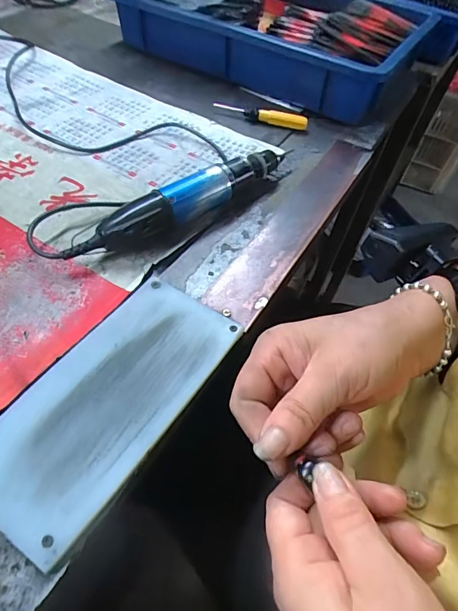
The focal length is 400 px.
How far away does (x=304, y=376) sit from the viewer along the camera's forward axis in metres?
0.216

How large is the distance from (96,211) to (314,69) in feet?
1.077

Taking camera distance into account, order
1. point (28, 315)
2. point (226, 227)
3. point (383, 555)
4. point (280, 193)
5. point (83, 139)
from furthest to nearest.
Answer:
point (83, 139) → point (280, 193) → point (226, 227) → point (28, 315) → point (383, 555)

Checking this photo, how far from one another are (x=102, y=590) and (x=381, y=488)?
2.327ft

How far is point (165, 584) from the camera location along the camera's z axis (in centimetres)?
73.2

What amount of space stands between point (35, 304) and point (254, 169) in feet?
0.821

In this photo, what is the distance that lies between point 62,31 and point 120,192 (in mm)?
472

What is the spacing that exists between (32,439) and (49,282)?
142 mm

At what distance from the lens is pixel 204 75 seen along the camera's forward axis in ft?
1.984

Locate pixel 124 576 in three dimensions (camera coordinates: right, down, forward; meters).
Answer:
(-0.188, 0.487, 0.721)

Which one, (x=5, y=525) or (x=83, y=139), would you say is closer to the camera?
(x=5, y=525)

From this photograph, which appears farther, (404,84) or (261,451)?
(404,84)

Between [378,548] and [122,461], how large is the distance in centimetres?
15.7

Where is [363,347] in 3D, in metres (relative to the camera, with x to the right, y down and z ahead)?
(0.071, 0.022, 0.213)

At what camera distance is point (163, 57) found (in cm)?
62.3

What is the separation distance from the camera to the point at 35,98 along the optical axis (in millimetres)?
544

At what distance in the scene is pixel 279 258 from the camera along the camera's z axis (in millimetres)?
375

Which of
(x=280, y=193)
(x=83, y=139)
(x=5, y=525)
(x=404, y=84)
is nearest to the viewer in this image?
(x=5, y=525)

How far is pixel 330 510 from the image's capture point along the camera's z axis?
0.181m

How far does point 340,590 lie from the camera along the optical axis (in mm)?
161

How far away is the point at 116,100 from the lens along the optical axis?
1.807ft

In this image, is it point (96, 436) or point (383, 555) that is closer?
point (383, 555)

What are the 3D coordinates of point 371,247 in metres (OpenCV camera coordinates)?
(0.101, -0.041, 0.284)
